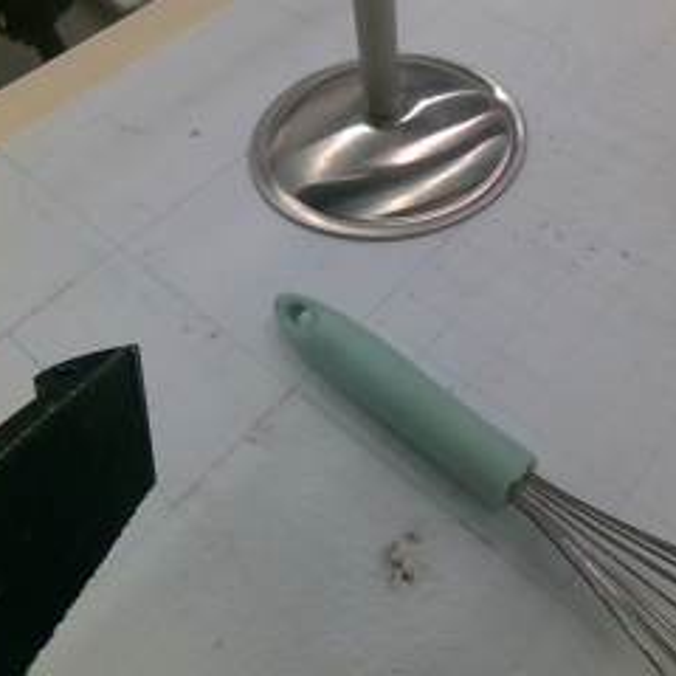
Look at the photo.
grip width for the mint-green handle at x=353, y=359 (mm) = 22
